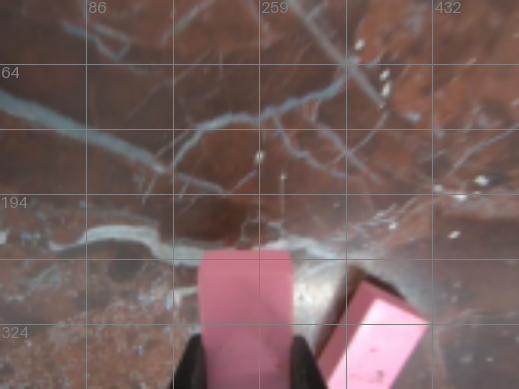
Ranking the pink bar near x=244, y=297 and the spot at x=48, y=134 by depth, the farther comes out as the spot at x=48, y=134.
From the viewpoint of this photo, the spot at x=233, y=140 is 11.5cm away.
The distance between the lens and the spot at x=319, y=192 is 12.2cm.
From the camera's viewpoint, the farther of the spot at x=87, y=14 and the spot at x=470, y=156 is the spot at x=470, y=156.
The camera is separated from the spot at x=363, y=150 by 12.0cm.
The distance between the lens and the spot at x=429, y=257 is 13.1cm.
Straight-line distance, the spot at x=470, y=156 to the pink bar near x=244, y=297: 11.7cm.
